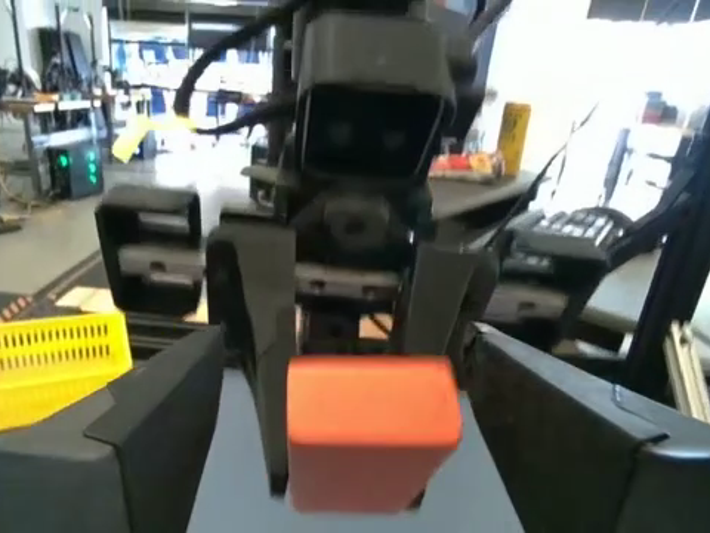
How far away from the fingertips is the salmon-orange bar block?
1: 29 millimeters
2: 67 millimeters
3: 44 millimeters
1: 29 millimeters

